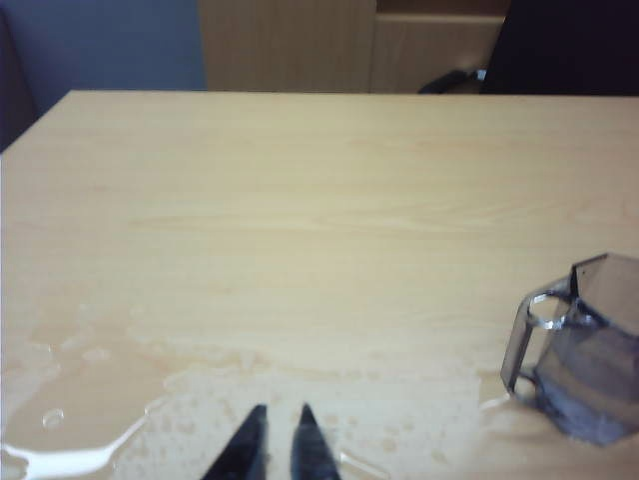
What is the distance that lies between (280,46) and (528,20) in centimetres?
69.6

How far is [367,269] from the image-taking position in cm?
43.6

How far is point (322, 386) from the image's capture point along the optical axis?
328 mm

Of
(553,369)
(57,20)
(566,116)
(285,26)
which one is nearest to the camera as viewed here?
(553,369)

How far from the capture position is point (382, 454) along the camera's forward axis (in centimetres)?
29.0

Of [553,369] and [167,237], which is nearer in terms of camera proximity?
[553,369]

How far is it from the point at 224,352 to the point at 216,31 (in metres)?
1.171

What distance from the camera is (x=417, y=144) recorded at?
26.50 inches

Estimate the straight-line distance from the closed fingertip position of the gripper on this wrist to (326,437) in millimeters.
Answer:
221

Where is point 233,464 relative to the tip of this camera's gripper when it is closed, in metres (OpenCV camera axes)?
(-0.007, 0.000, -0.017)

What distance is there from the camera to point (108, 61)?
1.585m

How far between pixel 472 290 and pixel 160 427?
0.923ft

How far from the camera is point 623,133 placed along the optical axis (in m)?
0.739

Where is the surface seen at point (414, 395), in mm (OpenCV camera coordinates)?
(62, 110, 325)

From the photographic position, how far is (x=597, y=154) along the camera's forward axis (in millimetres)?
669

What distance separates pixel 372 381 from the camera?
13.11 inches

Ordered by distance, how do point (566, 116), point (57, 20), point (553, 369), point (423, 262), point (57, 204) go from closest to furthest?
point (553, 369)
point (423, 262)
point (57, 204)
point (566, 116)
point (57, 20)

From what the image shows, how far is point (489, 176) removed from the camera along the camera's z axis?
0.602 metres

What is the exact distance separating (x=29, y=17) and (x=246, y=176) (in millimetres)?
1421

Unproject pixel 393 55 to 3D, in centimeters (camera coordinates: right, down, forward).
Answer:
(19.7, -55.7, 136.5)

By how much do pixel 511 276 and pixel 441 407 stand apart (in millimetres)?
173

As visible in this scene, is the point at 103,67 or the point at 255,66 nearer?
the point at 255,66

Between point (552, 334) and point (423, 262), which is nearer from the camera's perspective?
point (552, 334)

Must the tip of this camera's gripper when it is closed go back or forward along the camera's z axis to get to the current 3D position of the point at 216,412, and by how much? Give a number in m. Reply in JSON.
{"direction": "forward", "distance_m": 0.213}

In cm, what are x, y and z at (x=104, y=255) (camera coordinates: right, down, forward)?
(-21.5, 1.4, 43.7)

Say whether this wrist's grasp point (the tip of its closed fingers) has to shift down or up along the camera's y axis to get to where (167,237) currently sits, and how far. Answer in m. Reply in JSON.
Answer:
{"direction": "up", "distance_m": 0.042}

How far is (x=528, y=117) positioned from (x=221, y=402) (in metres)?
0.705
